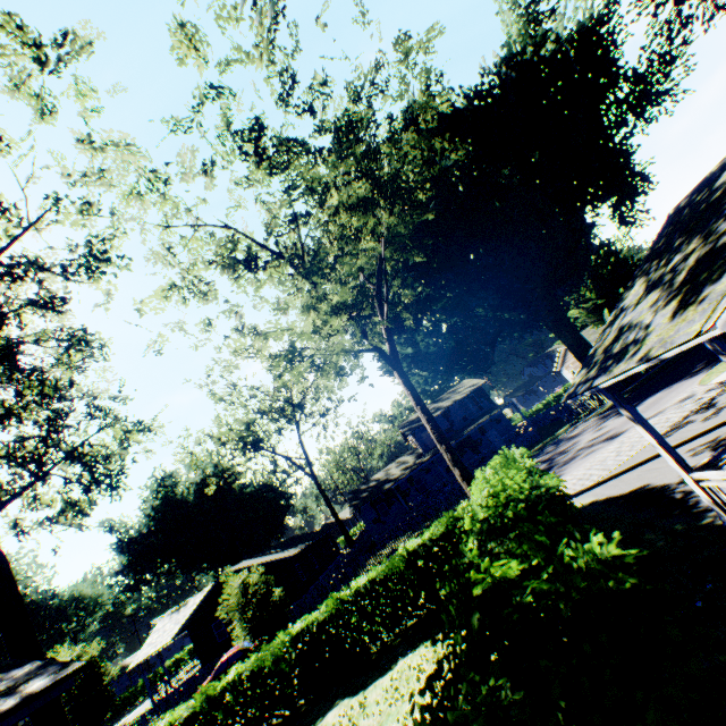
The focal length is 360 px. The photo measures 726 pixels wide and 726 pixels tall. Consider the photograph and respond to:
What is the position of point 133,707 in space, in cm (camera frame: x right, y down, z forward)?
(-3358, 5033, 5306)

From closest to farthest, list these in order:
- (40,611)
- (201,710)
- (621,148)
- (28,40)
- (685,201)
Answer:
1. (685,201)
2. (28,40)
3. (201,710)
4. (621,148)
5. (40,611)

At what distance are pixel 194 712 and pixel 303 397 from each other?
1524 inches

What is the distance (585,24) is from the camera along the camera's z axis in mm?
21953

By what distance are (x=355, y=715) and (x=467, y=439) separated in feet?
113

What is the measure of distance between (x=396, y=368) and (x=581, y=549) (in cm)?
1630

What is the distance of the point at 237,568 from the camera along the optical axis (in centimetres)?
3288

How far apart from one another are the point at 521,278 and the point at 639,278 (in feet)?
75.0

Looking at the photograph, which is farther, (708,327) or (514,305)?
(514,305)

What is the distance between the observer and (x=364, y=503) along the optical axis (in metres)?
40.1

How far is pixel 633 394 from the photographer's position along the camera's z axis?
26.3 metres

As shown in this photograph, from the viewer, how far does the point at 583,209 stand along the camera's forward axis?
117 ft

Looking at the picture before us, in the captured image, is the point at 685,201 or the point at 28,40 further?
the point at 28,40

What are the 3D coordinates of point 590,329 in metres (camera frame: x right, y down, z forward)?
(29.17, -4.29, 46.56)

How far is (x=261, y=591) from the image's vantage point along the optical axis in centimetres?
1700

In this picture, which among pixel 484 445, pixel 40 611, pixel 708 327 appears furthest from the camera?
pixel 40 611

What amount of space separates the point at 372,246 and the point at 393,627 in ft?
61.5

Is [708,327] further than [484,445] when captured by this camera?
No

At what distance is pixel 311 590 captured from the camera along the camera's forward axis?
3497 centimetres

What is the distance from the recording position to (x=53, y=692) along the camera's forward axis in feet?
10.8

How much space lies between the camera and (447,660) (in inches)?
126

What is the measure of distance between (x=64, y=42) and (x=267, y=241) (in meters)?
8.78

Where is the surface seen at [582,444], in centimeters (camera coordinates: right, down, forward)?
(1329, 491, 2198)
